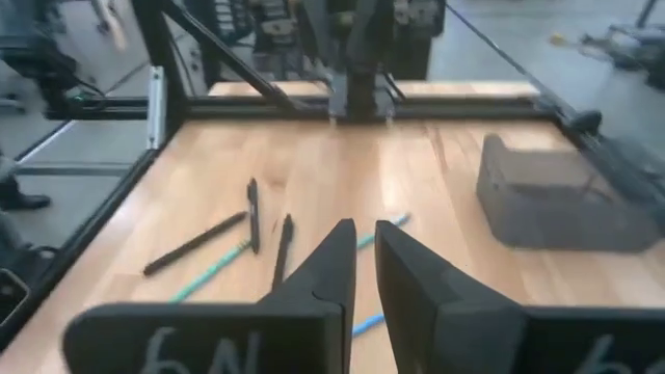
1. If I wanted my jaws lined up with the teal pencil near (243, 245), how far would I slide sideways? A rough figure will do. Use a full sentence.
For the fingers to line up with the teal pencil near (243, 245), the hand should shift 12 cm left.
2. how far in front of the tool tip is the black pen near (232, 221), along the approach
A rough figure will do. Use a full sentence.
For the fingertips to be even with the black pen near (232, 221), the arm must advance 30 cm.
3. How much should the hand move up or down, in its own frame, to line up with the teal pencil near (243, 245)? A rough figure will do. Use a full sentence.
In gripper coordinates, the vertical correction needed to align with the teal pencil near (243, 245) is 16 cm down.
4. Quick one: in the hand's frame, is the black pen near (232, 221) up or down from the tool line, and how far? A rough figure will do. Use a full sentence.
The up/down offset of the black pen near (232, 221) from the tool axis, in gripper coordinates, is 14 cm down.
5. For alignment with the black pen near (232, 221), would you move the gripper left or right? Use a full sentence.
The lateral correction needed for the black pen near (232, 221) is to the left.
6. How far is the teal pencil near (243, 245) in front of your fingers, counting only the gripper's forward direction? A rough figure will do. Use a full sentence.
Ignoring sideways offset, the teal pencil near (243, 245) is ahead of the fingertips along the approach axis by 26 cm.
